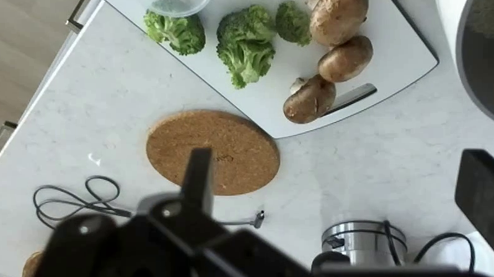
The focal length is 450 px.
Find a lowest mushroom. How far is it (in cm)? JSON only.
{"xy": [308, 101], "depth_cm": 45.2}
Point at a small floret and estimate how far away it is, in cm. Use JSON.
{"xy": [292, 22], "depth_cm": 40.7}
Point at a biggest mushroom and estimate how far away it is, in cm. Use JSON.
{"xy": [341, 13], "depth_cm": 36.8}
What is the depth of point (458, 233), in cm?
71.1
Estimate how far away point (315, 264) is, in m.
0.721
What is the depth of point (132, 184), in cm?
69.5
